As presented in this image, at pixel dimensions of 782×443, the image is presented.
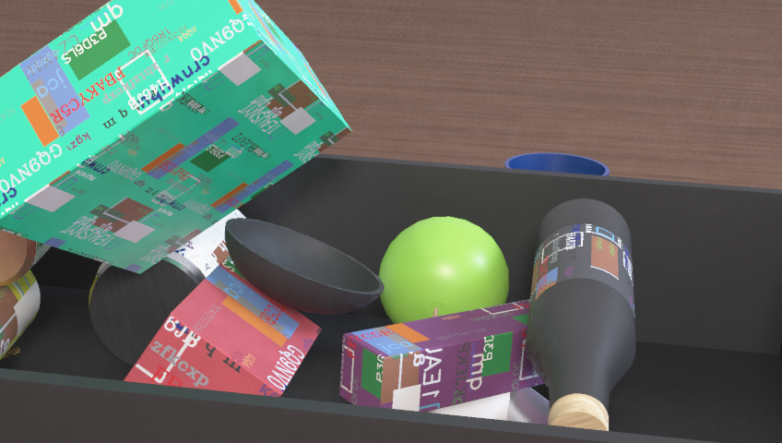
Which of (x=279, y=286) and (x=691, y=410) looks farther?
(x=691, y=410)

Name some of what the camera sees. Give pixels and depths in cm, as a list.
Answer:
- bowl (301,261): 83.8 cm
- bottle (582,310): 72.6 cm

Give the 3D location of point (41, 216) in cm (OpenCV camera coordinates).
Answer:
(-17.5, -0.3, 68.2)

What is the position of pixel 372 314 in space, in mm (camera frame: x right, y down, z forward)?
(-14, 68, 991)

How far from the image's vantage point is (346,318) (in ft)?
3.232

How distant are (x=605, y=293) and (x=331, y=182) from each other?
281mm

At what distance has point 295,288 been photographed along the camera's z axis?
2.469 feet

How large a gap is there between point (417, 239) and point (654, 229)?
189mm

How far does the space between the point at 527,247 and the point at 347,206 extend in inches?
5.17

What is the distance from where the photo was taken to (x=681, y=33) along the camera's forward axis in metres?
2.149

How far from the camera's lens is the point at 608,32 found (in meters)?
2.133

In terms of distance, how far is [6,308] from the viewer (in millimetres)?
840

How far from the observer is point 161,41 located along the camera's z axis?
65.4 centimetres

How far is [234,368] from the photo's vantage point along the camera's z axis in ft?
2.287

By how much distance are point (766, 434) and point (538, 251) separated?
18.1 cm

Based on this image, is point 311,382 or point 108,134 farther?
point 311,382

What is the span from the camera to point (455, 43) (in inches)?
78.78

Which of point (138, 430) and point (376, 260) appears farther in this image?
point (376, 260)
